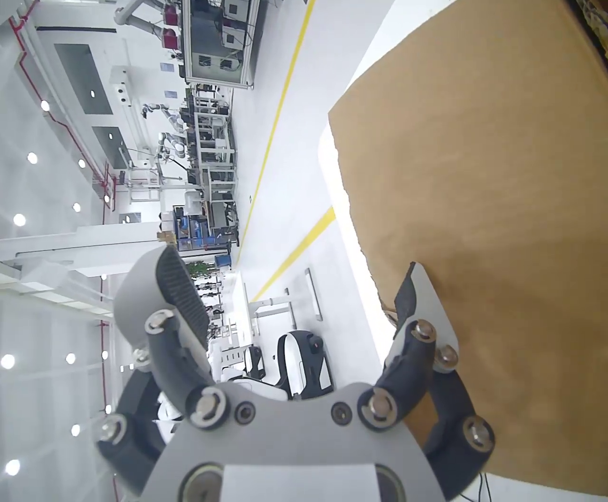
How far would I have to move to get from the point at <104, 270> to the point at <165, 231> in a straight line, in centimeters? Roughly 181 cm.
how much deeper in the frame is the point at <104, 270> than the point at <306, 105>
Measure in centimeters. Roughly 373 cm.
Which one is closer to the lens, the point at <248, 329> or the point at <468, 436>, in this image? The point at <468, 436>.
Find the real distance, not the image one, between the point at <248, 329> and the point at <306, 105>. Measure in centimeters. Roughly 186 cm.
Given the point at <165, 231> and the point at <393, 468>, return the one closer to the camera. The point at <393, 468>.
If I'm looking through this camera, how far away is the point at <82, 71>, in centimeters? Roughly 507 cm.
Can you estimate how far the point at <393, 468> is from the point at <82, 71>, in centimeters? Roughly 870 cm.
